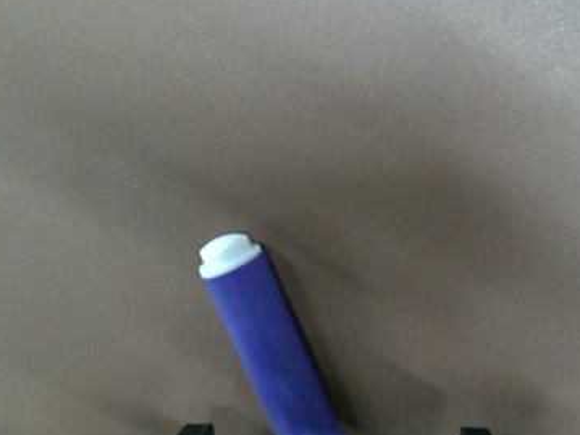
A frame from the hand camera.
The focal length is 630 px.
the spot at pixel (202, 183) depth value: 15.1cm
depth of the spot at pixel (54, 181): 15.9cm
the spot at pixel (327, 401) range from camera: 15.6cm
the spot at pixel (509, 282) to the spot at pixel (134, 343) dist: 9.6cm
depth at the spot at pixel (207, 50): 14.2cm
